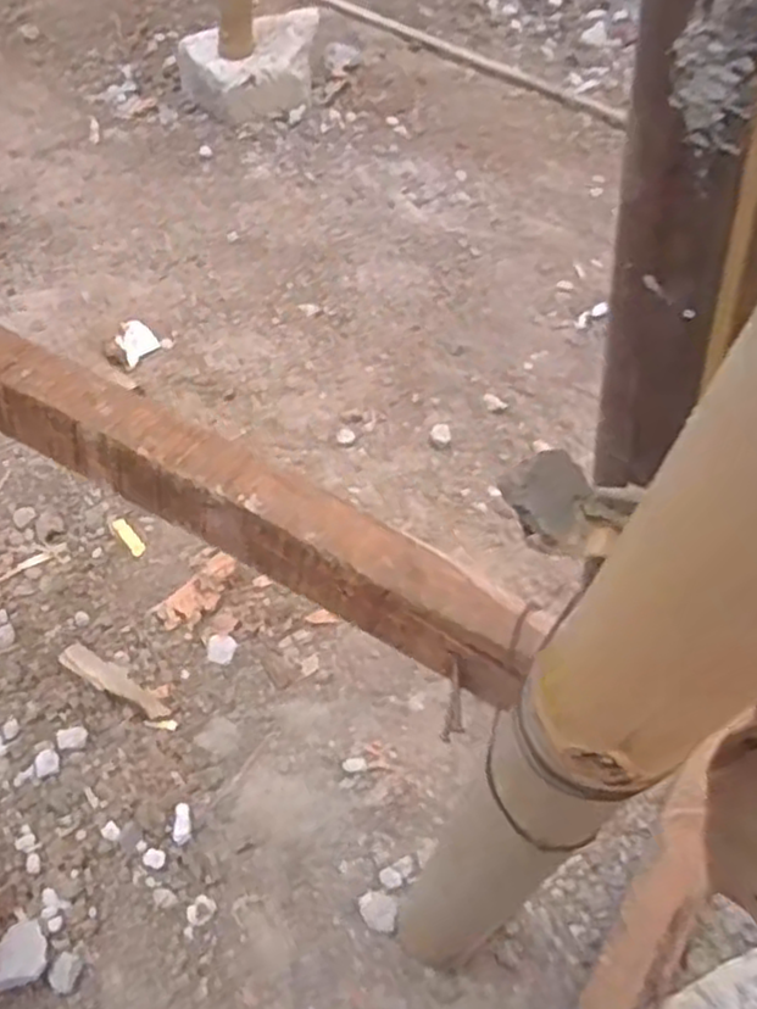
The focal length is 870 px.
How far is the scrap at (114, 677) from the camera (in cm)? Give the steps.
Endpoints: (62, 651), (170, 713)
True size ~ 12.3 cm
Size in the image = sqrt((170 - 62)**2 + (713 - 651)**2) = 125 px
Depth = focal length * true size / size in the image = 870 * 12.3 / 125 = 85.6 cm
